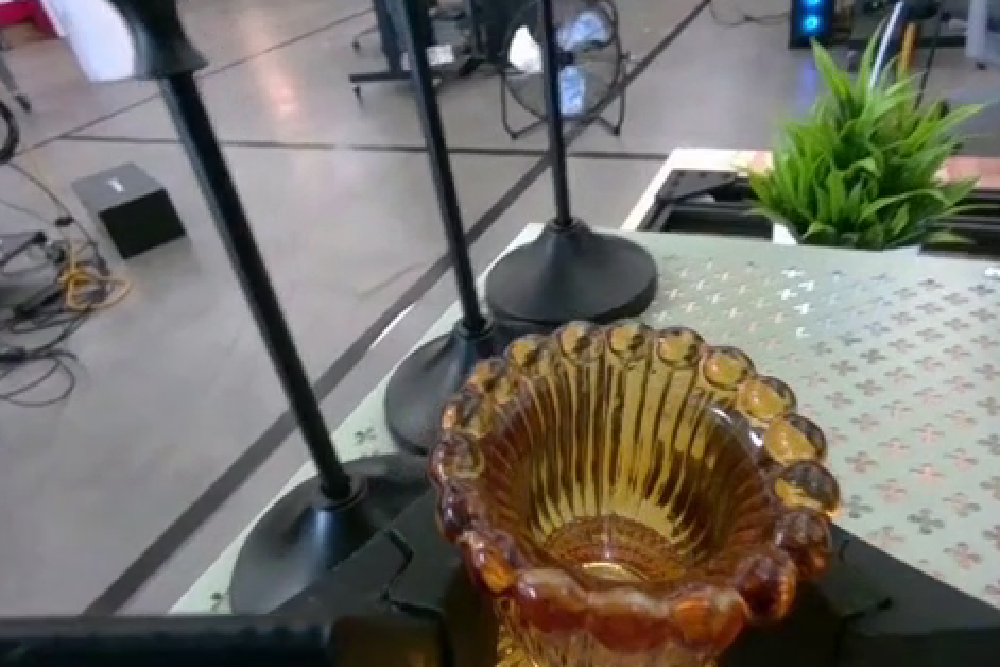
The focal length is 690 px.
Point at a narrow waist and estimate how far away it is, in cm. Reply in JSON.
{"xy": [612, 659], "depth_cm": 7.0}
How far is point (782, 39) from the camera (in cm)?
406.4
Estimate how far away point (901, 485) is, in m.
0.179
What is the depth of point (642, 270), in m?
0.263
